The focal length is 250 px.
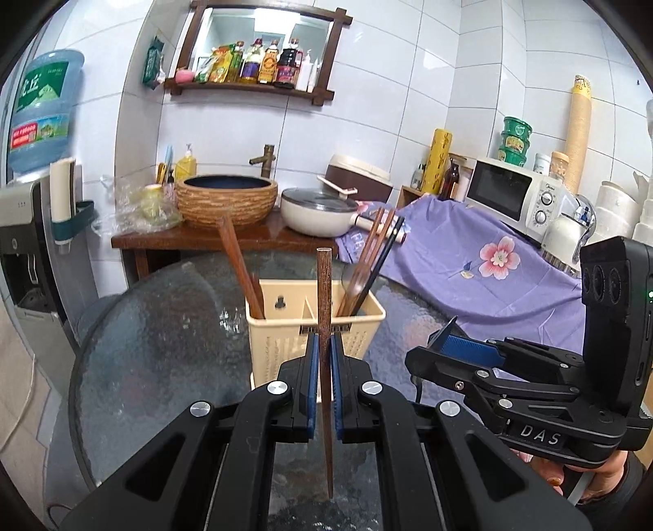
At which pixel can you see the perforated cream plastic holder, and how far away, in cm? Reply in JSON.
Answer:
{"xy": [282, 347], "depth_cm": 23.8}

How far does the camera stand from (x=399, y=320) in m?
0.53

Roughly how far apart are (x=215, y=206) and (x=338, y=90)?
2.666 feet

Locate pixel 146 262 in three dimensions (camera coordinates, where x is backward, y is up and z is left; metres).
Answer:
(-0.689, 0.042, 0.606)

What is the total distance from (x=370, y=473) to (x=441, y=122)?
5.140 feet

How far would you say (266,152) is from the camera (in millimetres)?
951

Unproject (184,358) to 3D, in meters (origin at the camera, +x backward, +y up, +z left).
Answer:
(-0.326, -0.128, 0.217)

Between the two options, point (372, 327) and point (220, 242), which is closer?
point (372, 327)

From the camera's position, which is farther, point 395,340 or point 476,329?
point 476,329

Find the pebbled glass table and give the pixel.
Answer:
(163, 347)

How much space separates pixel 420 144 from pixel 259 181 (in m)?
0.90

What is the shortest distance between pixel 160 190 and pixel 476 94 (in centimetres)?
158.9

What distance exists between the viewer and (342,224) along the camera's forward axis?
2.709 feet

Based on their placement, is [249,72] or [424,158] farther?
[424,158]

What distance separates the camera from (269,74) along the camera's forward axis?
0.77 meters

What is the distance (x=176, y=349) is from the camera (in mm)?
337

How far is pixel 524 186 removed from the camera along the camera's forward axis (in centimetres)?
67.5

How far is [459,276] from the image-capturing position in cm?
77.3

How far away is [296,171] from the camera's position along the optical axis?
111.3 centimetres
